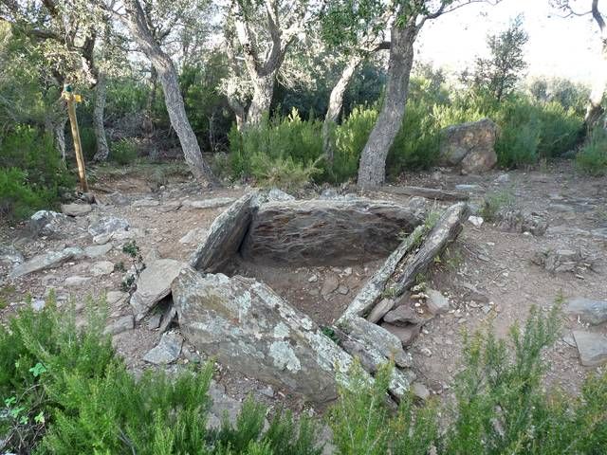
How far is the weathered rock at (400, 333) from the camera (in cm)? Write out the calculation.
Edge pixels: (381, 326), (420, 327)
Real size ~ 28.7 cm
Apparent size = sqrt((420 - 381)**2 + (327 - 326)**2) = 39 px
Focal length ~ 430 px
Distance = focal length * real size / apparent size = 430 * 28.7 / 39 = 316.4 cm
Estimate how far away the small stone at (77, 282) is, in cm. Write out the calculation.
Edge pixels: (64, 280), (90, 280)
Real size ~ 21.7 cm
Apparent size = 90 - 64 = 26 px
Distance = focal length * real size / apparent size = 430 * 21.7 / 26 = 358.9 cm
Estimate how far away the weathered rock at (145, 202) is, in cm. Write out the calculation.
Edge pixels: (132, 203), (160, 203)
Real size ~ 37.1 cm
Apparent size = 160 - 132 = 28 px
Distance = focal length * real size / apparent size = 430 * 37.1 / 28 = 569.8 cm
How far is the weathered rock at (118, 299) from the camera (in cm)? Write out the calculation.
Edge pixels: (105, 295), (129, 295)
Real size ~ 18.6 cm
Apparent size = 129 - 105 = 24 px
Distance = focal length * real size / apparent size = 430 * 18.6 / 24 = 333.3 cm
